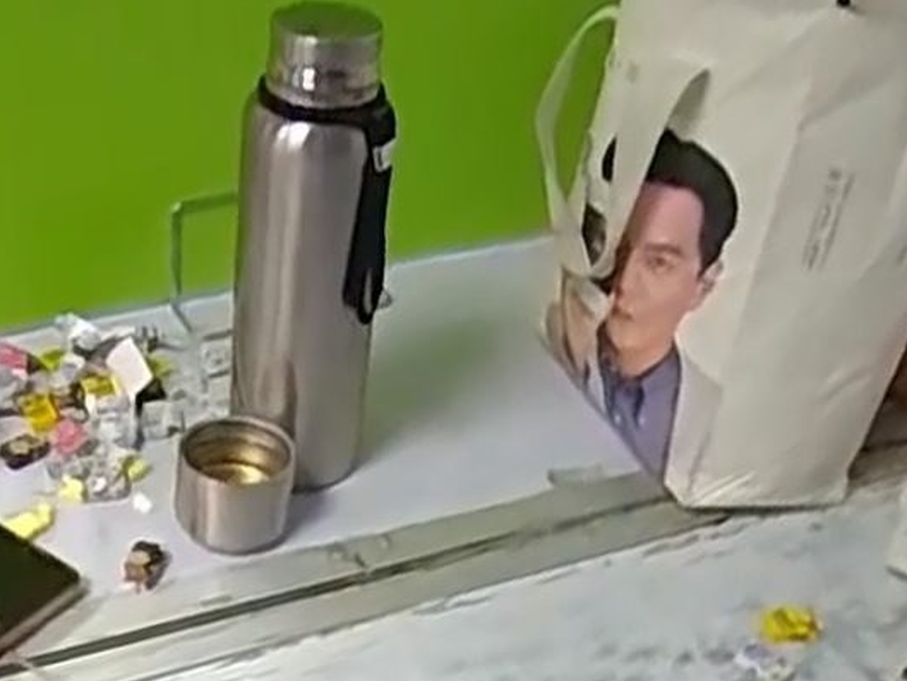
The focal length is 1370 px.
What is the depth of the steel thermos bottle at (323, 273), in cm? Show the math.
Endpoints: (336, 1), (298, 488)
Actual size ≈ 26.0 cm
Size in the image = sqrt((336 - 298)^2 + (488 - 1)^2) = 488 px
Distance from the camera = focal length * actual size / size in the image = 1370 * 26.0 / 488 = 73.0 cm
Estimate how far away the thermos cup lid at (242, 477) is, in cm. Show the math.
Endpoints: (235, 415), (235, 555)
Actual size ≈ 7.6 cm
Size in the image = 555 - 415 = 140 px
Distance from the camera = focal length * actual size / size in the image = 1370 * 7.6 / 140 = 74.4 cm
